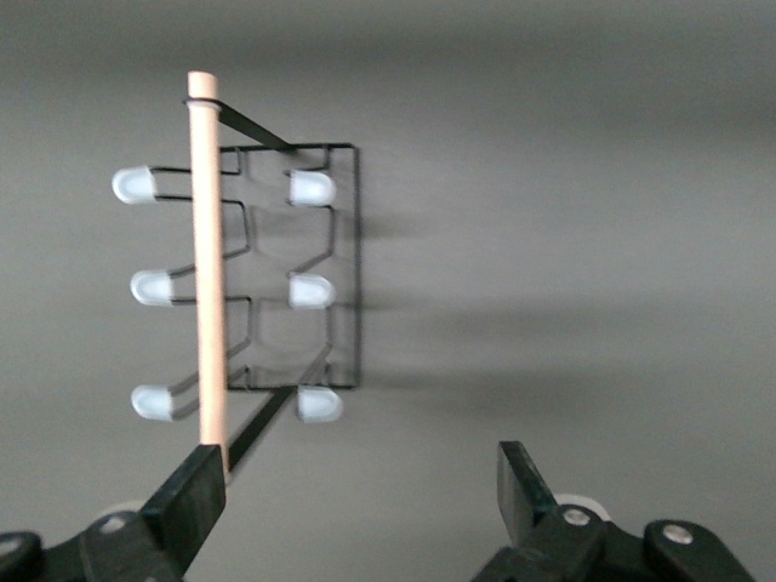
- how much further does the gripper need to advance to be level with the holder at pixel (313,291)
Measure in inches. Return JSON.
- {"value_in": 5.1}
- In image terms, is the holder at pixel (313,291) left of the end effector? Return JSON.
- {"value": true}
